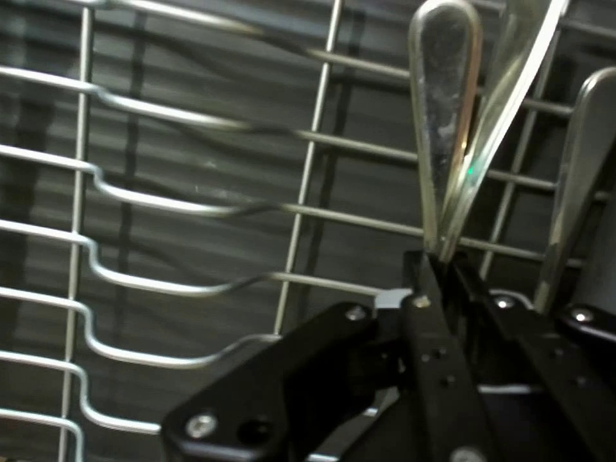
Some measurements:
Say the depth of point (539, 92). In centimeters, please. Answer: 19.9
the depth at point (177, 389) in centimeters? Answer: 25.1
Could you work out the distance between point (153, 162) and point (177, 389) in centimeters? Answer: 11.7
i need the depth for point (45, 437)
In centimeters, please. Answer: 25.8
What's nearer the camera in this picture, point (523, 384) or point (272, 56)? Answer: point (523, 384)
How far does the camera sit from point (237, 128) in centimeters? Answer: 21.5
